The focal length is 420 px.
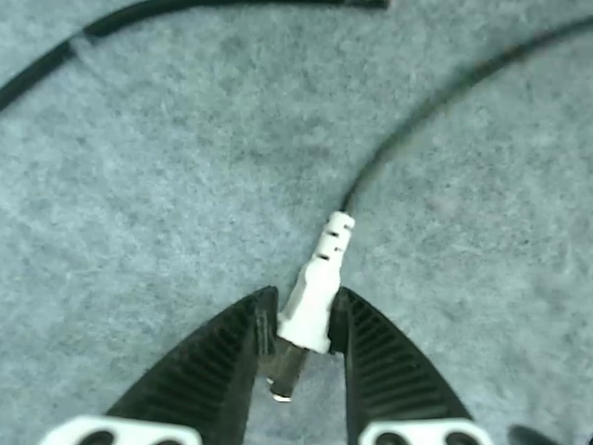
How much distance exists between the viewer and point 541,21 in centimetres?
12.9

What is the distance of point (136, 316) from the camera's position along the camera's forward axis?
0.124m

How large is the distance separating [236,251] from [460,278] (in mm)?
69

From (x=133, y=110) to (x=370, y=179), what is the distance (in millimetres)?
72

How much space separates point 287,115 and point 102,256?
0.069 metres

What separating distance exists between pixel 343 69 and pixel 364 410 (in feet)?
0.306

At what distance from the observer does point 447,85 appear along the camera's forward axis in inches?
5.02

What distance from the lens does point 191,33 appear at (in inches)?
4.83

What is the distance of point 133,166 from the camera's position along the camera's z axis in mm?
123

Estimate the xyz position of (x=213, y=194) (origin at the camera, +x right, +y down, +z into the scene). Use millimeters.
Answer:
(-28, -9, 124)

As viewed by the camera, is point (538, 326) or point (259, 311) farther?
point (538, 326)

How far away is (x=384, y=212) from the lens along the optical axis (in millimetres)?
128

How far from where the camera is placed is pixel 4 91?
0.116 m

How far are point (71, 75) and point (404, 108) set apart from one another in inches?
3.85

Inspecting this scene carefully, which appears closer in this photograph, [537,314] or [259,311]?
[259,311]

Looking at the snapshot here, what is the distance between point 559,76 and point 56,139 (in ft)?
0.499

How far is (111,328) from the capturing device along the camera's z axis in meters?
0.124

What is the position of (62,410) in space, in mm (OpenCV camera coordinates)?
(-73, 56, 124)

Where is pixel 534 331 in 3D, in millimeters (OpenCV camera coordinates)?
(71, 34, 132)

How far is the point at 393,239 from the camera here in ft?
0.421
